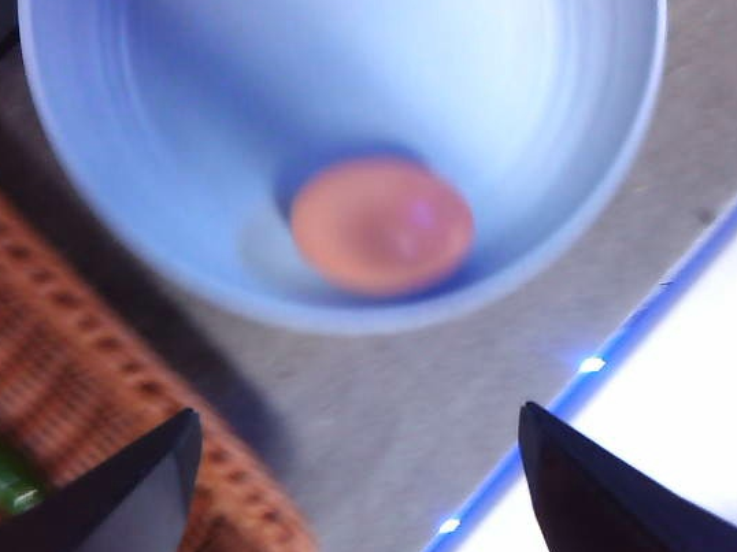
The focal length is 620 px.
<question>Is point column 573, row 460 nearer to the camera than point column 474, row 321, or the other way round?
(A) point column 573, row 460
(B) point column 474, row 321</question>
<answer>A</answer>
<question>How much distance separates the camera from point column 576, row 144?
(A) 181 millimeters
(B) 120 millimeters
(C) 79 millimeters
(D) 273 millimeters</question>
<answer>D</answer>
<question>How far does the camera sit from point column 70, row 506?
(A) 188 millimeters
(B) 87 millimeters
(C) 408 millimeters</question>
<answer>B</answer>
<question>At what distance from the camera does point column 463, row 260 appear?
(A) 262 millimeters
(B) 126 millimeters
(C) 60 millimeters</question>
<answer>A</answer>
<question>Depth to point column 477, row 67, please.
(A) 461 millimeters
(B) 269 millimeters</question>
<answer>B</answer>
